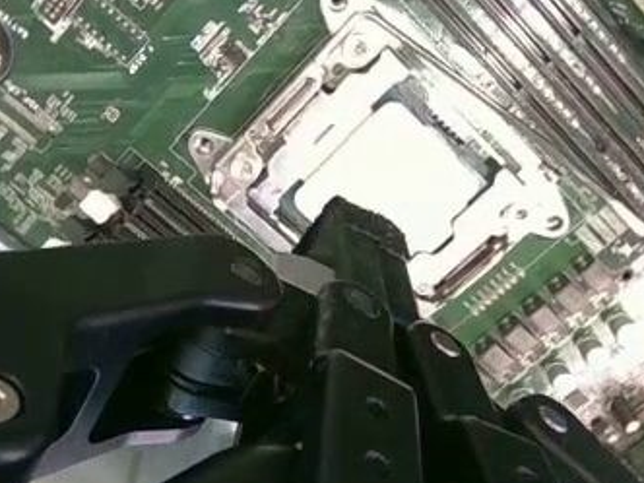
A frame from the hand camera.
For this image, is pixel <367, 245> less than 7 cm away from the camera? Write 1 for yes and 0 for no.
0
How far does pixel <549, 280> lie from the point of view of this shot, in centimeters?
25.2 cm.
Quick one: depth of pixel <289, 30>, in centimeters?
21.9 cm.
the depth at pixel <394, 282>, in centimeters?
14.8 cm.
